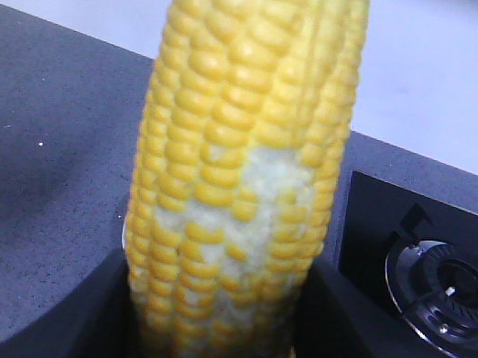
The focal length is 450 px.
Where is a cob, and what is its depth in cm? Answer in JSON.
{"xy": [244, 129], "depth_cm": 8.6}
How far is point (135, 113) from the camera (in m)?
0.665
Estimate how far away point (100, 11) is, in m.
0.739
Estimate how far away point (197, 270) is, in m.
0.093
